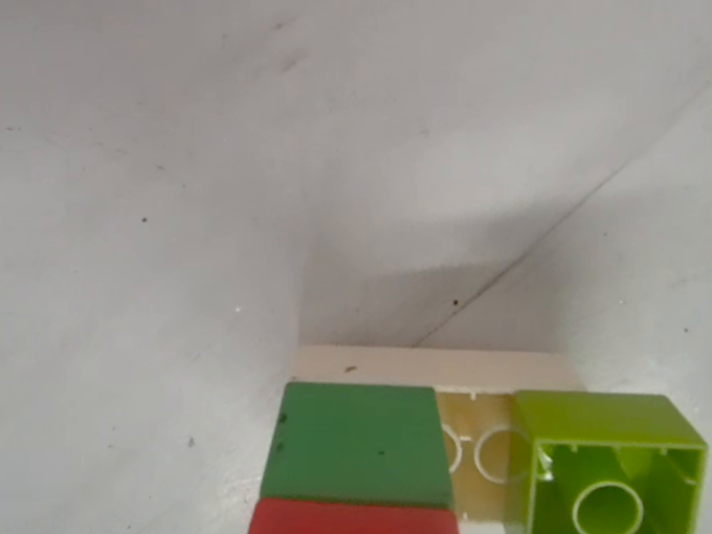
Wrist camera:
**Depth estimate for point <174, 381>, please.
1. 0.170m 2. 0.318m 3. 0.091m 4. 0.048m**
1

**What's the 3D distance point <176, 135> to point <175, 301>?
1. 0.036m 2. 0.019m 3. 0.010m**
1

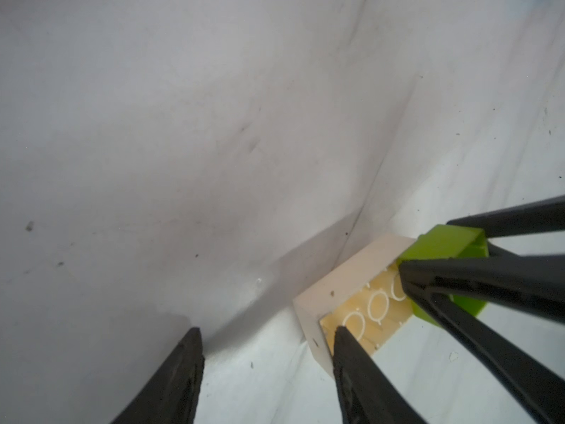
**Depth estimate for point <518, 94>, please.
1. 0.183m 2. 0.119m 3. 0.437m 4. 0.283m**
1

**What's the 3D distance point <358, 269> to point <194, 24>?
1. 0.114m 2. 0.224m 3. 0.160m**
1

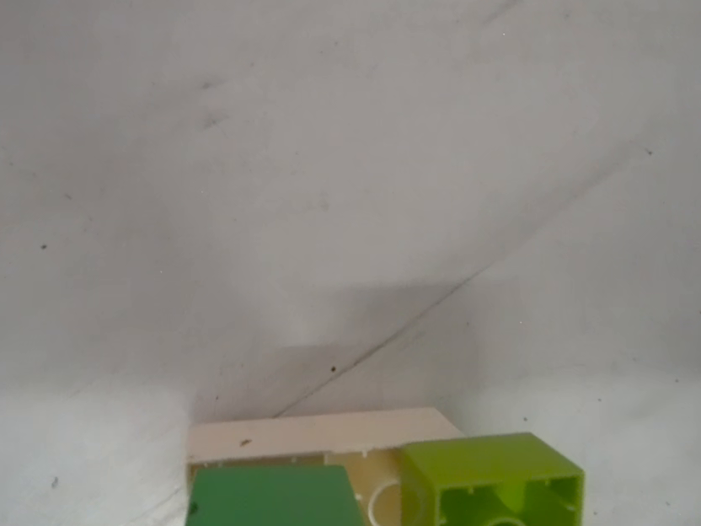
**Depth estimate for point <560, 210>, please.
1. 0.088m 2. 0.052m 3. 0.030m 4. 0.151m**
4

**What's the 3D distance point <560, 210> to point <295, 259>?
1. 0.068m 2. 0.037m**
1

